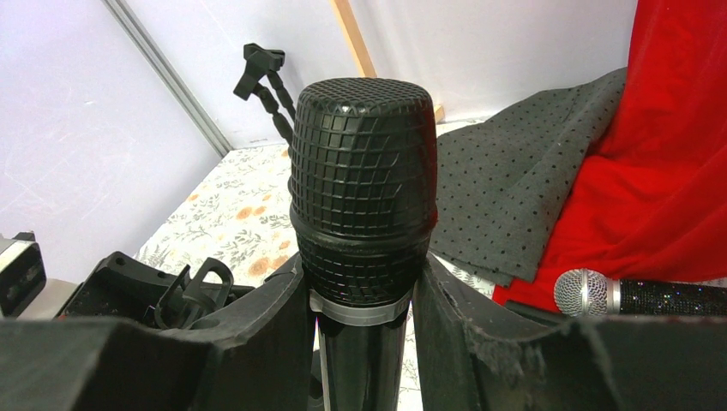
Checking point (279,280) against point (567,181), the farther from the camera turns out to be point (567,181).
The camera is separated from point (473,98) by six hundred ninety-seven millimetres.
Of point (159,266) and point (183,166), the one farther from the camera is point (183,166).
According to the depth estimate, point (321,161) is ninety-one millimetres from the camera.
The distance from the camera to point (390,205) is ninety-four millimetres.
